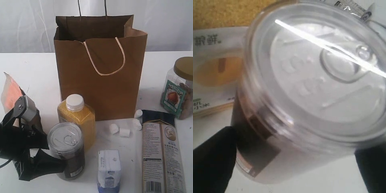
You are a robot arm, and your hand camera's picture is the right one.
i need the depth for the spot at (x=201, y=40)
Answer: ~10.6 centimeters
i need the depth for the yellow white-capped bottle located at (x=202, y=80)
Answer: ~13.4 centimeters
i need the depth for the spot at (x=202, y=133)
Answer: ~17.1 centimeters
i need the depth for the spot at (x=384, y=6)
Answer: ~38.0 centimeters
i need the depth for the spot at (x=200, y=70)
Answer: ~12.5 centimeters
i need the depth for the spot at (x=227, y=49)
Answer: ~12.4 centimeters
